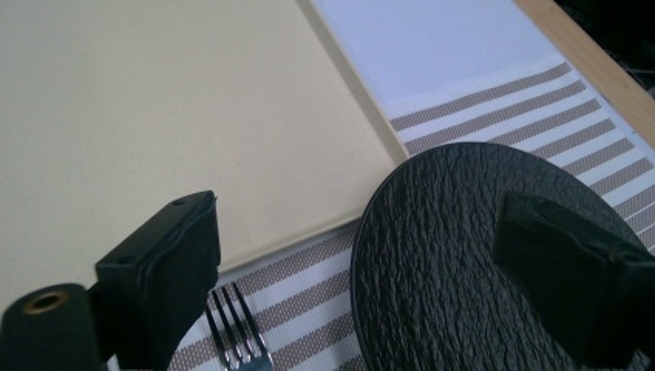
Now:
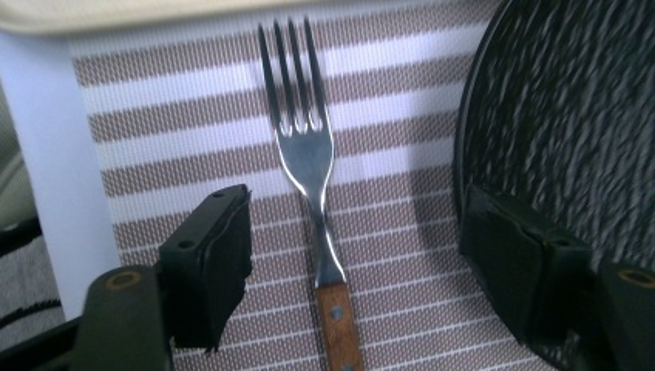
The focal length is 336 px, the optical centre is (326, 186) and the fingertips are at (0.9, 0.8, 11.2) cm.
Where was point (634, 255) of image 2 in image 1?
out of view
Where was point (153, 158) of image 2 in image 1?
out of view
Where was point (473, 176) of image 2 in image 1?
[380, 359]
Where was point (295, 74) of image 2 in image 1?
[232, 317]
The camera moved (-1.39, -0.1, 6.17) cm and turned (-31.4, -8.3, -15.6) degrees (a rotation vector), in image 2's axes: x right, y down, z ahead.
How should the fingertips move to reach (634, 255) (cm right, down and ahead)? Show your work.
Same point in image 1: out of view, so can't triangulate
Depth: about 15.0 cm
Right of the camera: about 13.9 cm
Down from the camera: about 3.1 cm
From the fingertips = (right, down, depth) - fingertips = (13.9, 3.1, 15.0) - (0.9, 0.8, 11.2) = (13.0, 2.3, 3.8) cm
Is that point where the fingertips would close? no
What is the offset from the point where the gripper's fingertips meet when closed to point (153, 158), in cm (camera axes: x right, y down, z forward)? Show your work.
Same point in image 1: out of view, so can't triangulate
Depth: about 14.0 cm
Right of the camera = (x - centre x) * depth / focal length = (153 - 326) * 14.0 / 336 = -7.2 cm
Down from the camera = (y - centre y) * depth / focal length = (158 - 186) * 14.0 / 336 = -1.2 cm
From the fingertips = (right, down, depth) - fingertips = (-7.2, -1.2, 14.0) - (0.9, 0.8, 11.2) = (-8.1, -2.0, 2.8) cm
Is that point where the fingertips would close? no
